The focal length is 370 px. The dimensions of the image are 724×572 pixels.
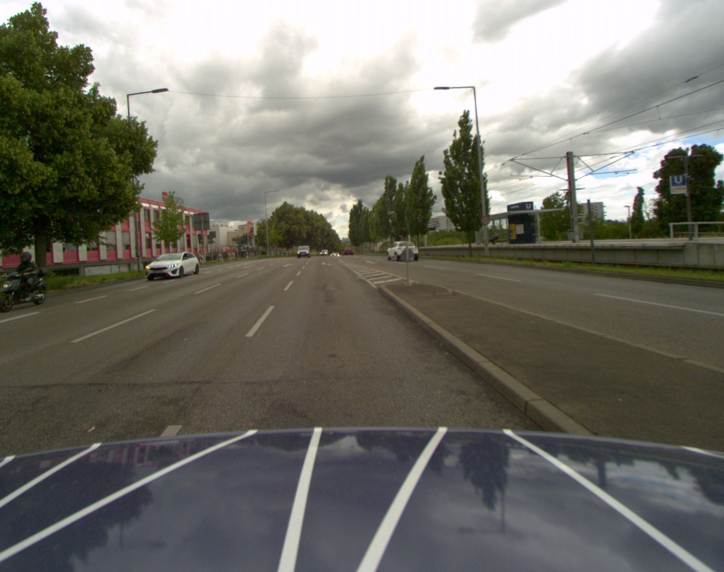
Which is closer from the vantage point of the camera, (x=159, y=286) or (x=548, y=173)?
(x=159, y=286)

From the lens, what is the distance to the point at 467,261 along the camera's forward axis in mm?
24241

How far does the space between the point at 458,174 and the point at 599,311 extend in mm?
19398

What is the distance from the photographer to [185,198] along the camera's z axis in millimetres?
51567

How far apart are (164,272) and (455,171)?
20.0 metres

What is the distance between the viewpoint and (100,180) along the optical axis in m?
13.6

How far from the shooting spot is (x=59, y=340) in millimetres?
6536

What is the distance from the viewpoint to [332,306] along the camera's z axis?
380 inches

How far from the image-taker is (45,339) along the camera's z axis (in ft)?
21.6

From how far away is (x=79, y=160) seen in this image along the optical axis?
12541mm

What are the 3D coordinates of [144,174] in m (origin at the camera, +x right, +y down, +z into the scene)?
(-10.99, -5.56, 16.92)

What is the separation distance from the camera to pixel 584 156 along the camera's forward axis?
27.0 m

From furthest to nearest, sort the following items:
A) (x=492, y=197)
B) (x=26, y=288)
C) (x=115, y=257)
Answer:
(x=115, y=257) → (x=492, y=197) → (x=26, y=288)

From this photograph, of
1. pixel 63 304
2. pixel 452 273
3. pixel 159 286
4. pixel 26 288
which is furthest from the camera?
pixel 452 273

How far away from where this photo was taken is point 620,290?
37.8ft

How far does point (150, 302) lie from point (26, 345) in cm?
462

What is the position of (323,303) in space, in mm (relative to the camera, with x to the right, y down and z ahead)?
(-1096, 442, 10148)

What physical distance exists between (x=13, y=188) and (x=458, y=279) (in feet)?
52.2

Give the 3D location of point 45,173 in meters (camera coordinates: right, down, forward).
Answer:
(-10.45, -3.67, 10.68)

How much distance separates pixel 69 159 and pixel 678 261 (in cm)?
2694

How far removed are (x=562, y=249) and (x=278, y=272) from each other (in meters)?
18.9

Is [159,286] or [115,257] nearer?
[159,286]

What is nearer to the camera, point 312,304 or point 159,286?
point 312,304
